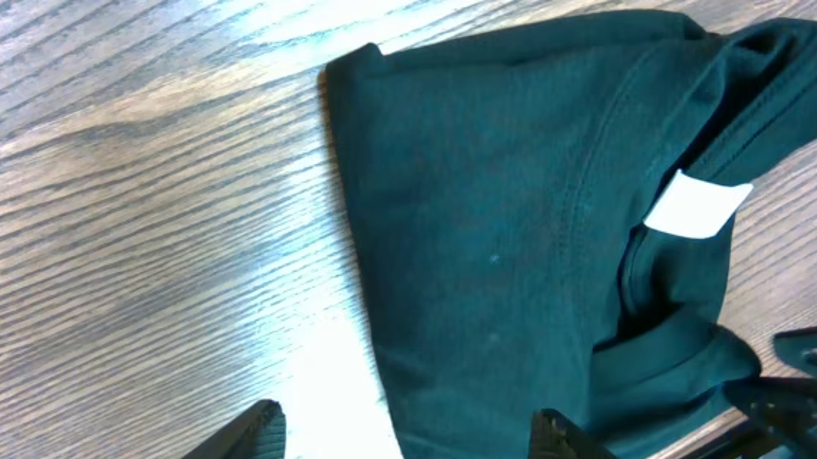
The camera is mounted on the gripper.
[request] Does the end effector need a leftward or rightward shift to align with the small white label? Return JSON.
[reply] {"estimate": "right"}
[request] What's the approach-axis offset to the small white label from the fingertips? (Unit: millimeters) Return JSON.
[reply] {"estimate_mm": 152}
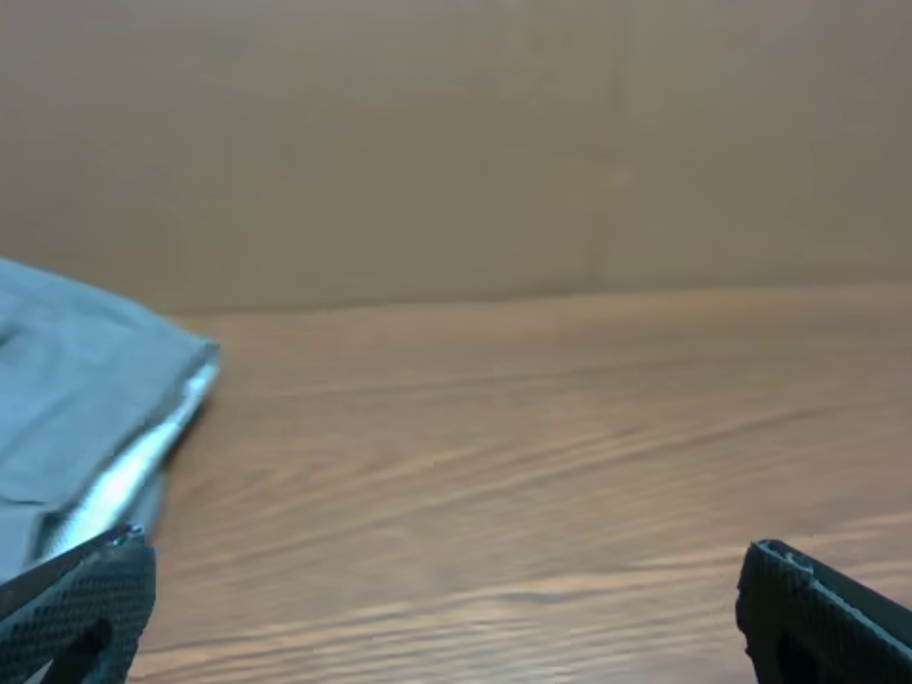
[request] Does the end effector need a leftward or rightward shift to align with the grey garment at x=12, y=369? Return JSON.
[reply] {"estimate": "left"}
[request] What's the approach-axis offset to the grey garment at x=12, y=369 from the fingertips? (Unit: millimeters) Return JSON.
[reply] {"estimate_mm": 227}
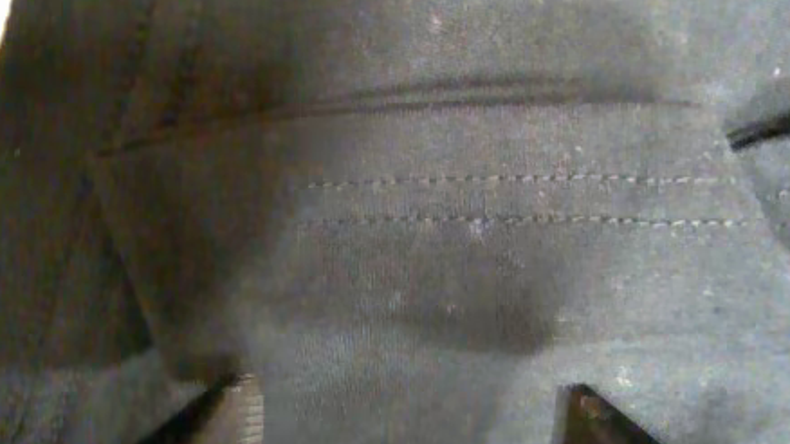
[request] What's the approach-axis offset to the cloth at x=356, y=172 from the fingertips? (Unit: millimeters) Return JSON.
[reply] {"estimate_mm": 19}
